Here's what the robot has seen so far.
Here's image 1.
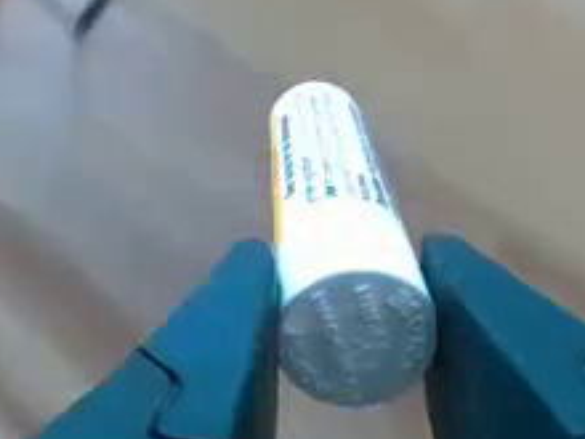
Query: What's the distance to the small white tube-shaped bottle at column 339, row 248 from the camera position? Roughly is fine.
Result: 94 millimeters
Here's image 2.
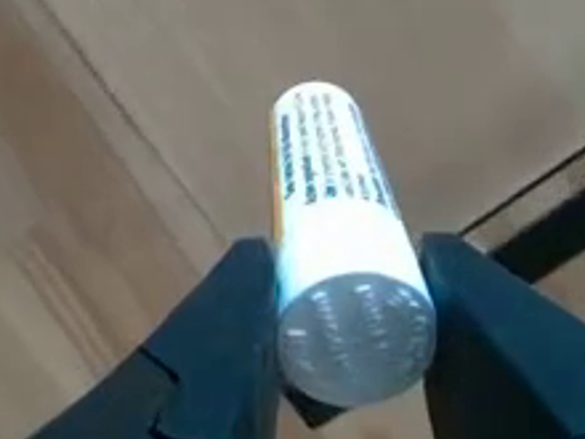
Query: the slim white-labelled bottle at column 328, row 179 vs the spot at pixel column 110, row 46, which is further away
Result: The spot at pixel column 110, row 46
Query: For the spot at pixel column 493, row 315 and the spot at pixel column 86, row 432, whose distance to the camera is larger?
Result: The spot at pixel column 493, row 315
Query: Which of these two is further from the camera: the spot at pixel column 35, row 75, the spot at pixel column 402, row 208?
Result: The spot at pixel column 35, row 75
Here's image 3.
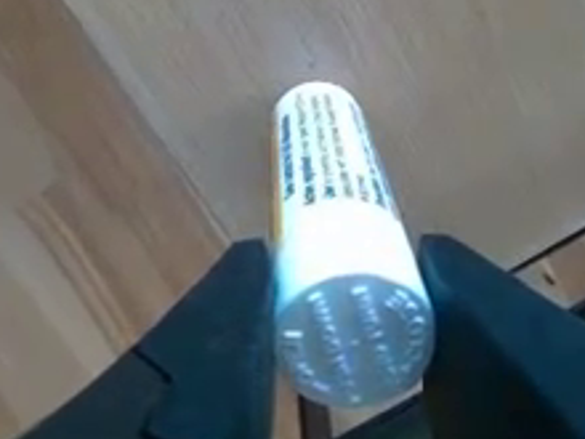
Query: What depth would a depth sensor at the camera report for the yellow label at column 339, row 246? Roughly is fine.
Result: 95 millimeters
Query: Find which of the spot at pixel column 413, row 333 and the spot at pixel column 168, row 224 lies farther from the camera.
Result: The spot at pixel column 168, row 224
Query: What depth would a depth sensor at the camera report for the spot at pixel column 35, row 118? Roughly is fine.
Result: 311 millimeters
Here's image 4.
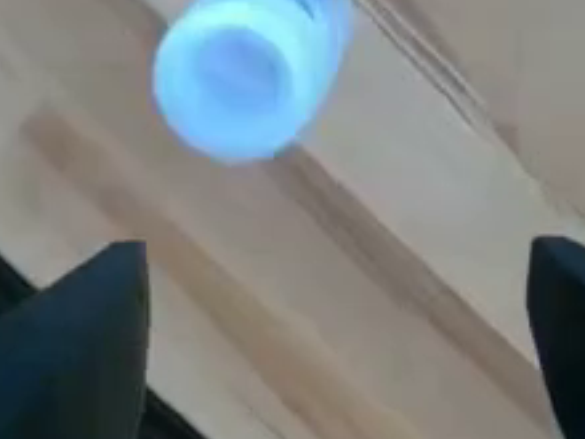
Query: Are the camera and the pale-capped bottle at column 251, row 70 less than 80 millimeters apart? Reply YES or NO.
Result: NO
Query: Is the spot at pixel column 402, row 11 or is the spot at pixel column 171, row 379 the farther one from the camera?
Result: The spot at pixel column 171, row 379
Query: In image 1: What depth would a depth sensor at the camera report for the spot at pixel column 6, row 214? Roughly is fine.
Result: 509 millimeters
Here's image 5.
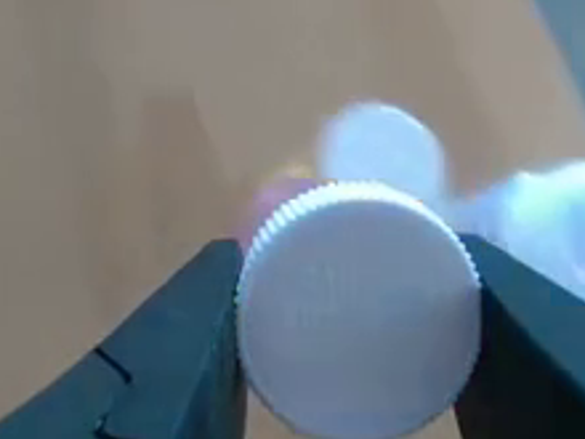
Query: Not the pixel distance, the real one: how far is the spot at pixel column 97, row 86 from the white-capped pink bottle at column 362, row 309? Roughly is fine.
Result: 149 millimeters
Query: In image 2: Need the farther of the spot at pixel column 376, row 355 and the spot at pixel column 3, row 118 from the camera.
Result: The spot at pixel column 3, row 118
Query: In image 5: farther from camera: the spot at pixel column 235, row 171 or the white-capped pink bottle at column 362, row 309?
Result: The spot at pixel column 235, row 171
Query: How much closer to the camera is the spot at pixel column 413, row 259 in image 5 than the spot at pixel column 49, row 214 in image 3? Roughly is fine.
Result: 236 millimeters
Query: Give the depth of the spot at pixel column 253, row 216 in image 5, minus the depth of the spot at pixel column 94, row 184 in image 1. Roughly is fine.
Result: -271 millimeters
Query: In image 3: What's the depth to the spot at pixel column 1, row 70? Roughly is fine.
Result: 304 millimeters
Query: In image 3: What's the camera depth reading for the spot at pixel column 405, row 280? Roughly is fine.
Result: 91 millimeters
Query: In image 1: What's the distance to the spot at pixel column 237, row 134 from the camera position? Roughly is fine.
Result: 487 millimeters
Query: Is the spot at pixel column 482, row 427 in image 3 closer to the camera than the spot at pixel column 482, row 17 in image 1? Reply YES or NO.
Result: YES
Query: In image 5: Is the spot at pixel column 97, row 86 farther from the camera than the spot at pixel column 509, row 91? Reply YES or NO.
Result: NO
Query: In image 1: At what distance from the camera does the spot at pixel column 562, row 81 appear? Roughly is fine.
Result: 289 millimeters
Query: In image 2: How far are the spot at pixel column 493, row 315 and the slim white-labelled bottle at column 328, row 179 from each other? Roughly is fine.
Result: 36 millimeters
